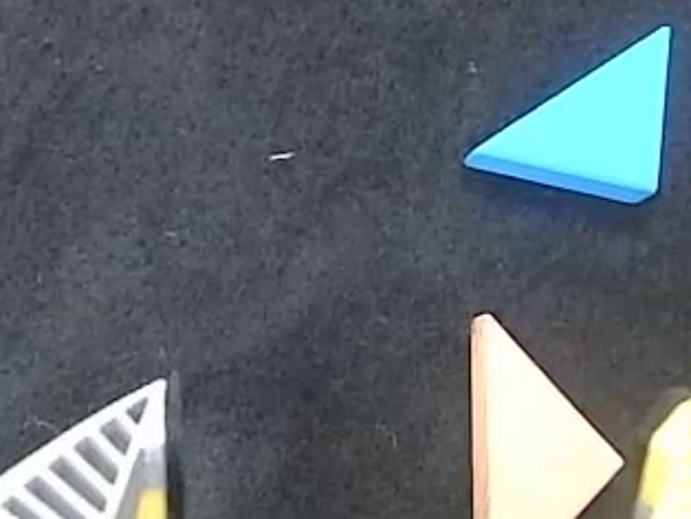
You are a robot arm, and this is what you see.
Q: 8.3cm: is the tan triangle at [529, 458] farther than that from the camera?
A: yep
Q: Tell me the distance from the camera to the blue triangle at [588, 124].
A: It's roughly 18.6cm from the lens.
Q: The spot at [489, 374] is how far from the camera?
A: Maybe 17.5cm.
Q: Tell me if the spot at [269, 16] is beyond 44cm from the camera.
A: nope
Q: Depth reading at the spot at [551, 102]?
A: About 18.5cm.
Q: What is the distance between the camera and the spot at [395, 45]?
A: It's about 18.9cm away.
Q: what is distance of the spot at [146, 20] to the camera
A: Roughly 17.8cm.
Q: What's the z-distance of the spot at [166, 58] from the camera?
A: Close to 17.8cm.
